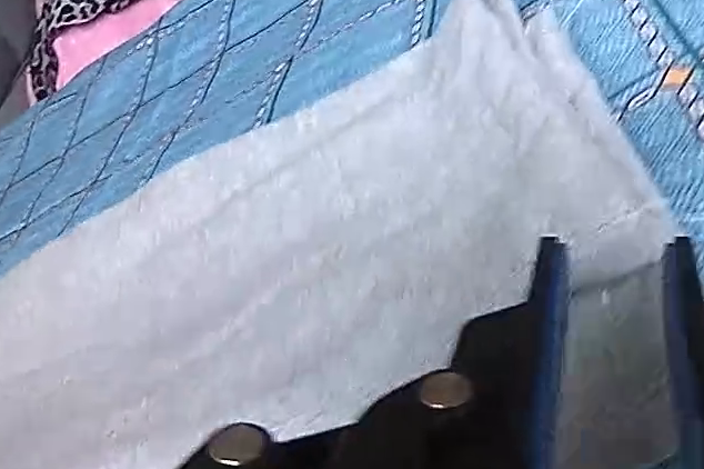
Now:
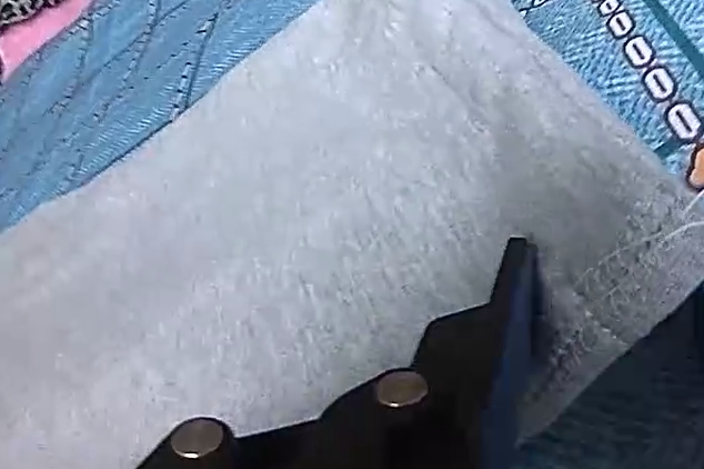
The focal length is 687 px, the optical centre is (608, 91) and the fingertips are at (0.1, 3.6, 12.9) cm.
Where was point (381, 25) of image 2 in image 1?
[458, 89]
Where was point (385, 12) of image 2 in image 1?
[463, 78]
